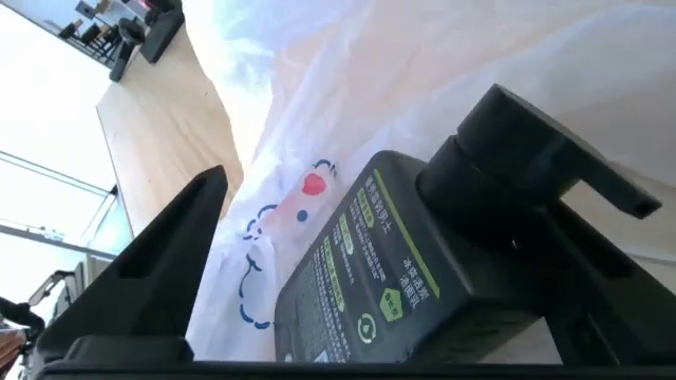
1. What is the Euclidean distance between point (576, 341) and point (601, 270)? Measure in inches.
0.7 in
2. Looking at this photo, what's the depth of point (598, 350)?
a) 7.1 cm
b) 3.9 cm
a)
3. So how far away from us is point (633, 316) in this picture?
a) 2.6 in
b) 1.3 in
a)
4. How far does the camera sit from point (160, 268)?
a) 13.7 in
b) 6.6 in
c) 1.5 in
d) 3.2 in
d)
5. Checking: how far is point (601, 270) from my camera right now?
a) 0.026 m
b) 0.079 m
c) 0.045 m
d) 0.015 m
b)
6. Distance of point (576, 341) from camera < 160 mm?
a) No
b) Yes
b)
